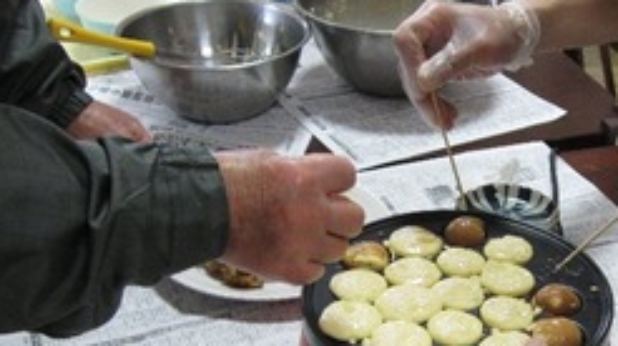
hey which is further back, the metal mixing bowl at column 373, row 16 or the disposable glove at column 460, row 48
I think the metal mixing bowl.
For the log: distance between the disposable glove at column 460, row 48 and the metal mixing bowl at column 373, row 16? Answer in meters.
Roughly 0.257m in a straight line.
